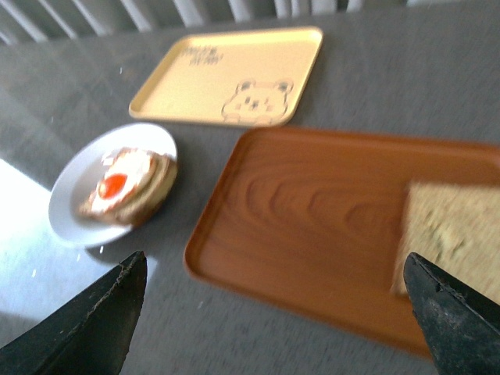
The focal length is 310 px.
Input: With 20 cm more along my pointing direction, would I still be short of the fried egg? Answer yes or no.
Output: Yes
Input: my fingertips and the wooden tray near (298, 232), less than 10 cm apart? Answer yes or no.
Output: No
Input: quick check: the fried egg left or right of the tool tip
Tell me briefly.
Output: Pretty sure it's left.
